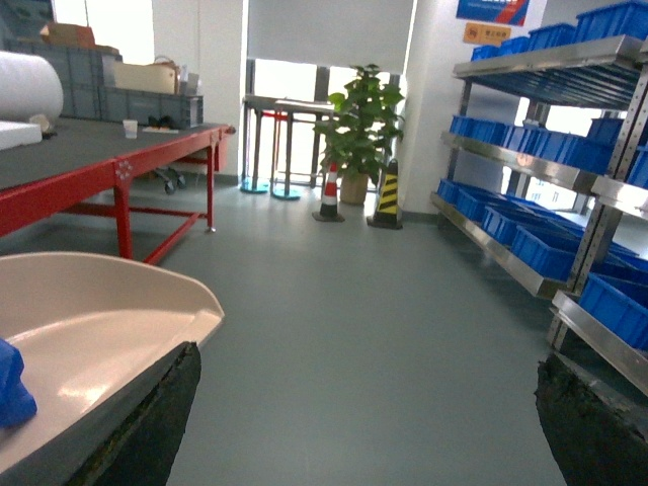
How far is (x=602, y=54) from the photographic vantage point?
178.1cm

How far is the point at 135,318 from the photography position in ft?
1.101

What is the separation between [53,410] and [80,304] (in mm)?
105

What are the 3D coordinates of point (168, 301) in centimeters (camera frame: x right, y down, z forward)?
(-14.0, 4.3, 34.3)

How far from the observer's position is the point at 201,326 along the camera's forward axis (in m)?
0.321

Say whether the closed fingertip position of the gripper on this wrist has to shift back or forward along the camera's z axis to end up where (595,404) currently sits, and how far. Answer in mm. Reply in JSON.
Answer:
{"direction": "back", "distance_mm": 23}

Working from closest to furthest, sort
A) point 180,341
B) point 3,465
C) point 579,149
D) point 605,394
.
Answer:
point 605,394, point 3,465, point 180,341, point 579,149

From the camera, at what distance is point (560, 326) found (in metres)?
2.125

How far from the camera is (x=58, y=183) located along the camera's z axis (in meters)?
1.286

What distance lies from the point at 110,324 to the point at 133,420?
0.296 metres

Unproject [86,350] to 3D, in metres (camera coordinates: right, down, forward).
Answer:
(-0.183, 0.075, 0.298)

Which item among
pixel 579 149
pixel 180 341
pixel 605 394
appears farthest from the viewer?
pixel 579 149

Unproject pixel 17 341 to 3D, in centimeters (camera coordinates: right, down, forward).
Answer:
(-23.8, 6.9, 30.3)

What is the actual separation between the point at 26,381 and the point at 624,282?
2.216 metres

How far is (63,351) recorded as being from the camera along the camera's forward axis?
295 mm

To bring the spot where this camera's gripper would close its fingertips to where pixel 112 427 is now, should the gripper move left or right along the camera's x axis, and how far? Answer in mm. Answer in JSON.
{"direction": "left", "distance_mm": 46}

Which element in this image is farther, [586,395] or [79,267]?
[79,267]

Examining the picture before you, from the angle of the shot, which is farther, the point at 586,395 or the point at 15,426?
the point at 15,426

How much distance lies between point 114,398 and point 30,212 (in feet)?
4.577

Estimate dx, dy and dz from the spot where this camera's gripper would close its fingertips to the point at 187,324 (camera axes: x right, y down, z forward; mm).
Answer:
(-128, 38, 231)

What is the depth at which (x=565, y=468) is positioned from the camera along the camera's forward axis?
0.370ft

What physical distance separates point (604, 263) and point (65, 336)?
2.351m

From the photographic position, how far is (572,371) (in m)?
0.086

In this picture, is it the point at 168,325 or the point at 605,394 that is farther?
the point at 168,325

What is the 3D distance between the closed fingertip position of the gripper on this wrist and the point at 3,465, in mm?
234

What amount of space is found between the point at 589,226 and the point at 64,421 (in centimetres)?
222.4

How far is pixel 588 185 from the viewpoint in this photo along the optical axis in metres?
1.908
